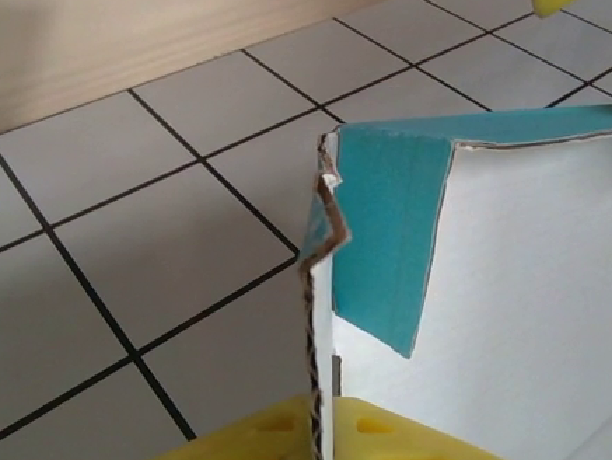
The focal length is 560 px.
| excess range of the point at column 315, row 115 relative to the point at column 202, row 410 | 151 mm |
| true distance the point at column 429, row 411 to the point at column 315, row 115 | 289 mm |
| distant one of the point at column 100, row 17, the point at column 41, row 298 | the point at column 100, row 17 |
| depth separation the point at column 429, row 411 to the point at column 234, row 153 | 228 mm |
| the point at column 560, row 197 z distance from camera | 141 mm |
